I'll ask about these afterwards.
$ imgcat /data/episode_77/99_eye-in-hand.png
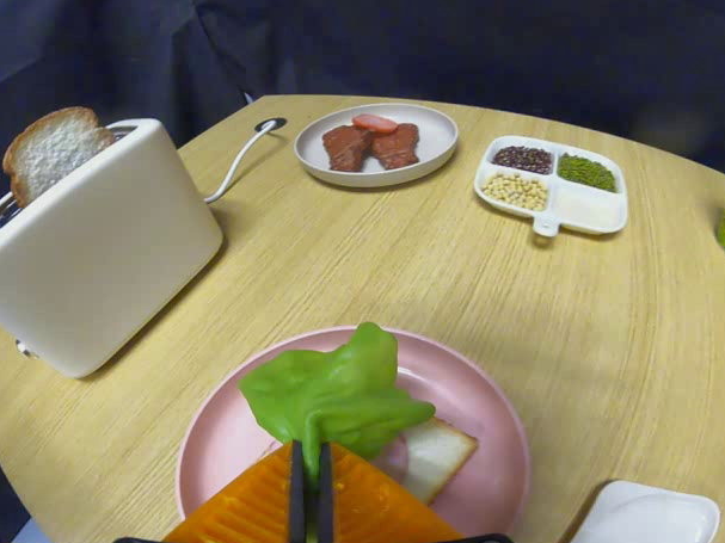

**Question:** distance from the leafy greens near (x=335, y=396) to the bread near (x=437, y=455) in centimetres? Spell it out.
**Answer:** eight centimetres

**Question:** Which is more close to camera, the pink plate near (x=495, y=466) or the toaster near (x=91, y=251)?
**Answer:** the pink plate

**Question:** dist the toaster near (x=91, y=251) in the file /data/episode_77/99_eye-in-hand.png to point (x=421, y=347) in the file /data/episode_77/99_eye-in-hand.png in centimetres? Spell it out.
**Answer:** twenty-five centimetres

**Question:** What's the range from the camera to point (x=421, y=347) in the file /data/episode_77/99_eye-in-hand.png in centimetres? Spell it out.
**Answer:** twenty-three centimetres

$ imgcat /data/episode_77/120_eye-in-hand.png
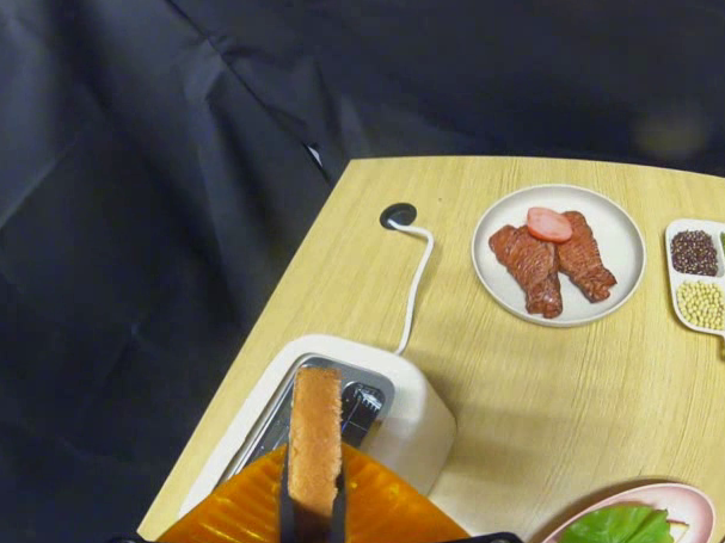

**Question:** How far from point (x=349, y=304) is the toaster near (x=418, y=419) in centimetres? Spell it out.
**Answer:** twenty-nine centimetres

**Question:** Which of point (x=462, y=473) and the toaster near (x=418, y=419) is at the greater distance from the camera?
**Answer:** point (x=462, y=473)

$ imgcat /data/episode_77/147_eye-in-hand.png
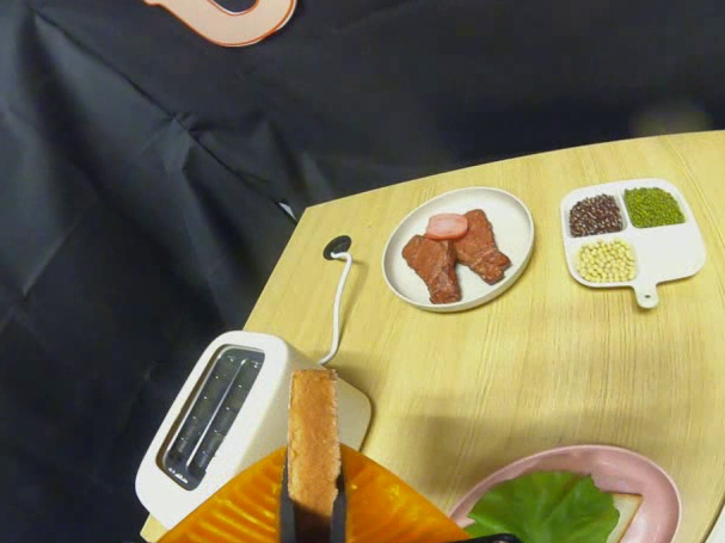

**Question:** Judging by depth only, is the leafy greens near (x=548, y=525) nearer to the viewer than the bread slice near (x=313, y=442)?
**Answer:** nope

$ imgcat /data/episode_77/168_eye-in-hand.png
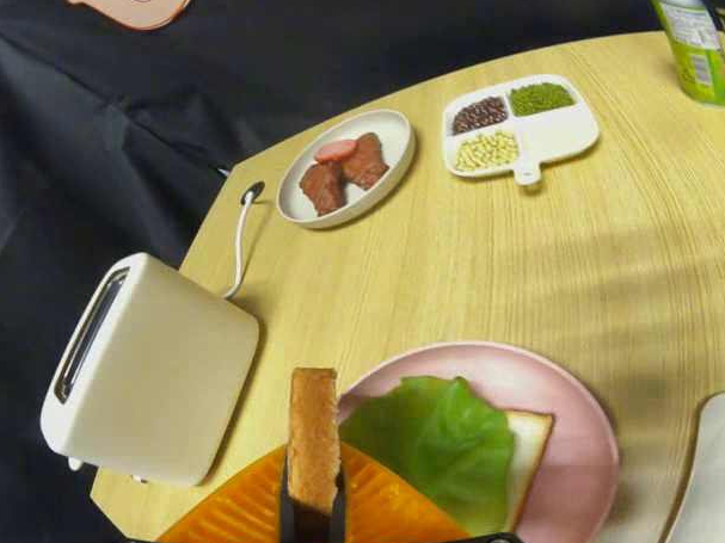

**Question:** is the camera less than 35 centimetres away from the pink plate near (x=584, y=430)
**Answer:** yep

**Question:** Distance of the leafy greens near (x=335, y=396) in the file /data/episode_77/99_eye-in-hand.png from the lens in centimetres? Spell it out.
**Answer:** fifteen centimetres

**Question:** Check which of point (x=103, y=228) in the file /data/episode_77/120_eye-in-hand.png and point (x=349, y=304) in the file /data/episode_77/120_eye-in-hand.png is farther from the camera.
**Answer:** point (x=103, y=228) in the file /data/episode_77/120_eye-in-hand.png

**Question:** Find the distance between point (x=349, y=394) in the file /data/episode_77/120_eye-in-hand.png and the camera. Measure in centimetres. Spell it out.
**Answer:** twenty-three centimetres

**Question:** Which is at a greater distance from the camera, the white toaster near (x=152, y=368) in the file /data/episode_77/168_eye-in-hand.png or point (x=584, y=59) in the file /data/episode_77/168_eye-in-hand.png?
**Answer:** point (x=584, y=59) in the file /data/episode_77/168_eye-in-hand.png

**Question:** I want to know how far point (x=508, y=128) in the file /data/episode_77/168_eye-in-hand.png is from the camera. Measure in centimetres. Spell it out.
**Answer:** thirty-four centimetres

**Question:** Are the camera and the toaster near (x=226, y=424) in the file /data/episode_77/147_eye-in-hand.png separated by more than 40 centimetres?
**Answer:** nope

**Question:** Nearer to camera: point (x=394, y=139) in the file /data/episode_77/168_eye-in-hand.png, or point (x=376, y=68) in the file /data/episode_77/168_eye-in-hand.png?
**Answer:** point (x=394, y=139) in the file /data/episode_77/168_eye-in-hand.png

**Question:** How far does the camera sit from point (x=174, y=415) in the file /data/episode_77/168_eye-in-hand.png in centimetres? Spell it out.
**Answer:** twenty-nine centimetres

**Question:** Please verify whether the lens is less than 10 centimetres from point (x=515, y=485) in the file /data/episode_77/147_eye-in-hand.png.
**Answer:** nope

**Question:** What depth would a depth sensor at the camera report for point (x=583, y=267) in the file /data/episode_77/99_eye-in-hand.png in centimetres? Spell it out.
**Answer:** twenty-nine centimetres

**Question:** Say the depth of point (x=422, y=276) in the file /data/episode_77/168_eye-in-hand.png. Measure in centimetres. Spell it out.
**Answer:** thirty-three centimetres

